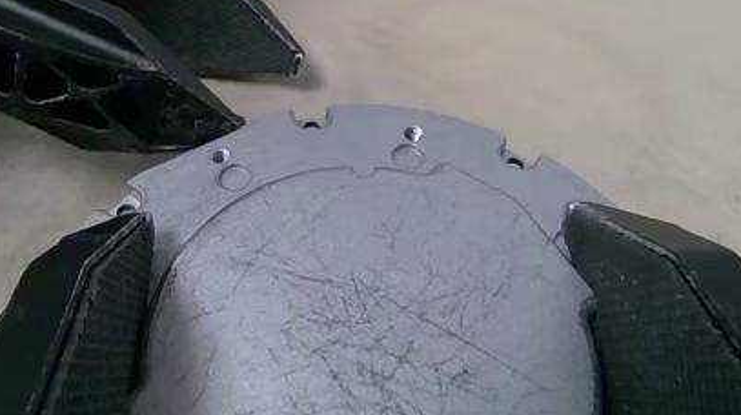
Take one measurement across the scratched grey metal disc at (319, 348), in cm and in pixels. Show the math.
True span ≈ 5.4 cm
Opposite edges: (146, 347), (590, 351)
Apparent span = √((590 − 146)² + (351 − 347)²) = 444 px
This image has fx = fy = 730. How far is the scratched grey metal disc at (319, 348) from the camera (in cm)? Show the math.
Depth = focal length × true span ÷ apparent span = 730 × 5.4 ÷ 444 = 8.9 cm
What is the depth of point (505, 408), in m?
0.082
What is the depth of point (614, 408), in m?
0.083
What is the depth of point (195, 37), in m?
0.175
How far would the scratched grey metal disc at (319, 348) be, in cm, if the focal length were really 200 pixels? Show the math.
Depth = focal length × true span ÷ apparent span = 200 × 5.4 ÷ 444 = 2.4 cm
